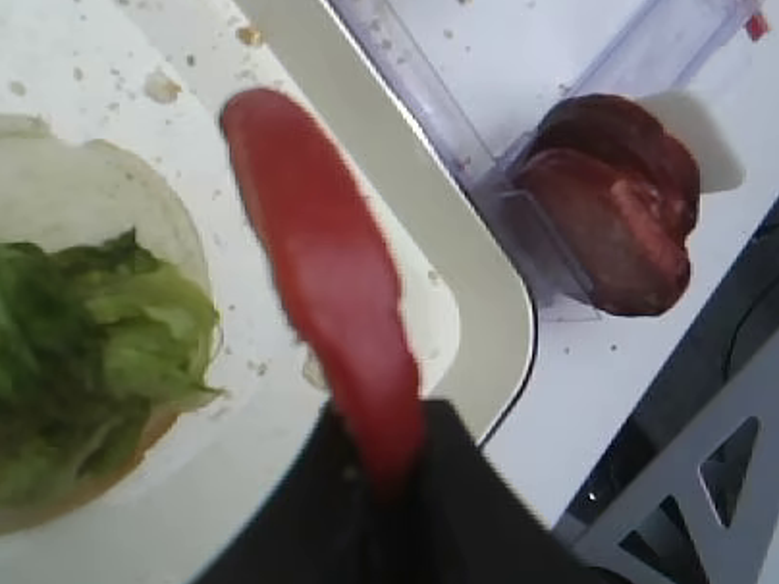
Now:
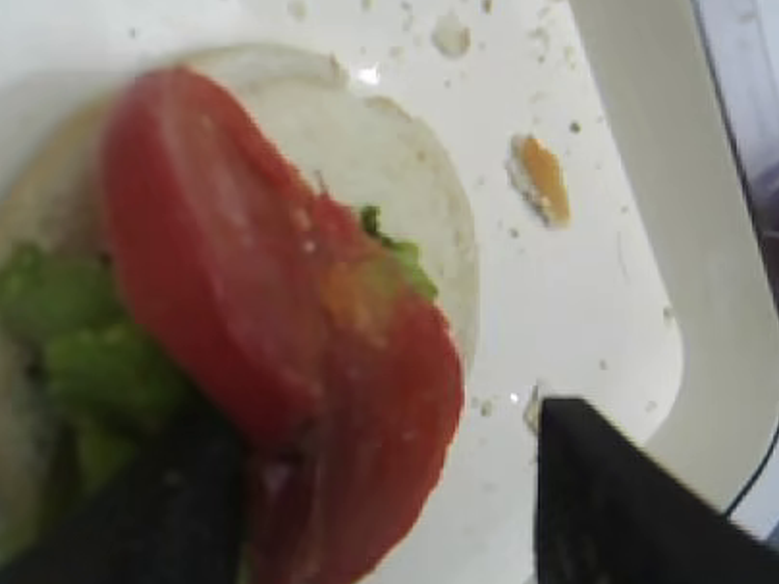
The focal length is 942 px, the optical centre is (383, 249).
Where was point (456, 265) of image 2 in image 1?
[178, 253]
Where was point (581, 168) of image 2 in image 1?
hidden
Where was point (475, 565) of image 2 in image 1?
hidden
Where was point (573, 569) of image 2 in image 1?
on the gripper
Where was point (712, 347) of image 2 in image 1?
[475, 298]
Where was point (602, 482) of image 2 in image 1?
on the gripper
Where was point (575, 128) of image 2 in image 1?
hidden
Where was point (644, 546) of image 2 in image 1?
on the gripper
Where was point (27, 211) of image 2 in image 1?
out of view
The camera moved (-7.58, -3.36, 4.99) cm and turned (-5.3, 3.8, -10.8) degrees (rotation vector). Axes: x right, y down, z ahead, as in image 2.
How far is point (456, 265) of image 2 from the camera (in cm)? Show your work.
Same point in image 1: (178, 253)
Lens distortion: small
Without the rotation = (178, 253) rotated by (5.3, -3.8, 10.8) degrees = (122, 120)
Shift in x = 122 - 456 = -334 px
Pixels from centre = 122 - 383 = -261 px
Depth = (focal length × move right - pixels from centre × move ahead) / shift = (942 × (-7.58) - (-261) × 4.99) / (-334) = (-7140.36 - (-1302.39)) / (-334) = -5837.97 / (-334) = 17.5 cm
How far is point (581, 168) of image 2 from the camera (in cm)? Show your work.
Same point in image 1: hidden, so can't triangulate
Depth by eye ≈ 21.5 cm
